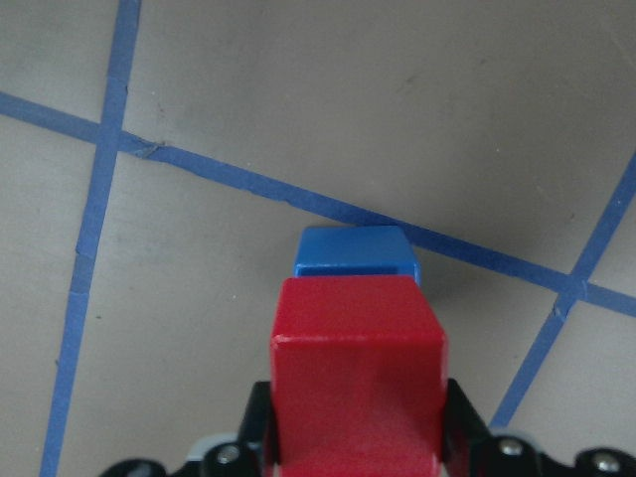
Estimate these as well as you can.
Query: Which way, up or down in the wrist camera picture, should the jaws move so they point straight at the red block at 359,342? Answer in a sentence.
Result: In the camera picture, the vertical way to aim at the red block at 359,342 is up.
